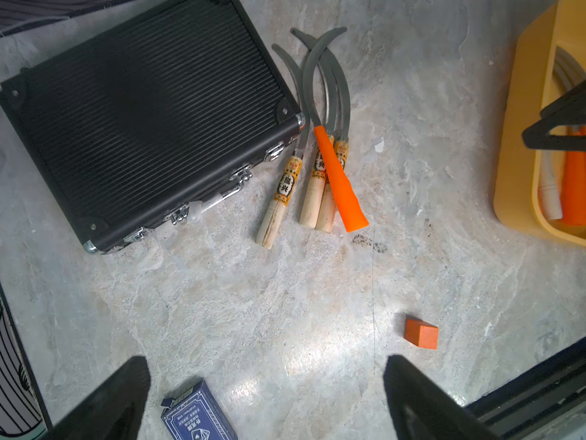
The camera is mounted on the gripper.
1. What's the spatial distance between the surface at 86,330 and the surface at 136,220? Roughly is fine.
7 in
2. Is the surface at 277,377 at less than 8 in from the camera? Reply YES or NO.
NO
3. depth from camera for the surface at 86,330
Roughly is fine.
12 in
